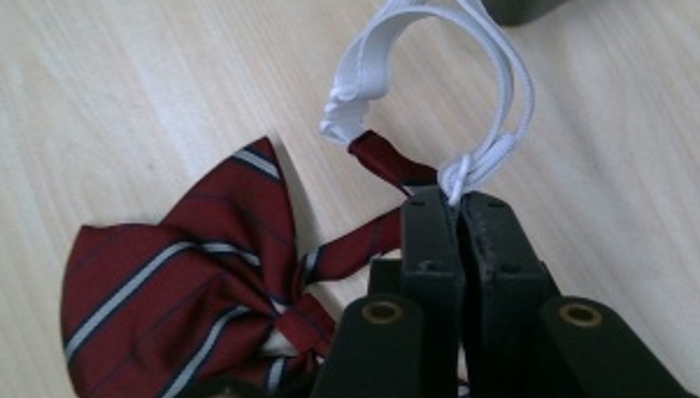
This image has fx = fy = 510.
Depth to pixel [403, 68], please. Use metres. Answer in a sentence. The camera is separated from pixel [403, 68] by 0.188 metres.
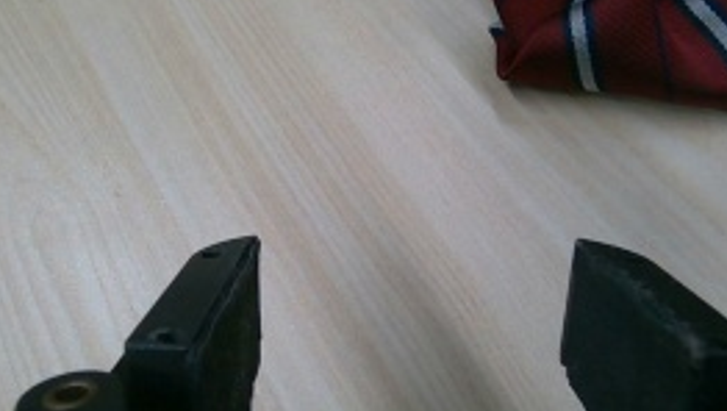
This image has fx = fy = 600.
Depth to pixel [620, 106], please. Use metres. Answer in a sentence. The camera is separated from pixel [620, 106] by 0.168 metres.
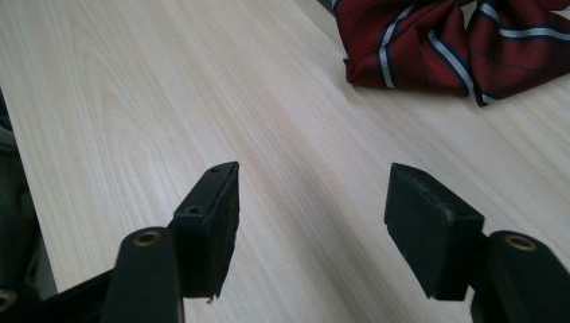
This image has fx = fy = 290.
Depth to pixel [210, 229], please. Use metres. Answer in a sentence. The camera is separated from pixel [210, 229] by 0.071 metres.
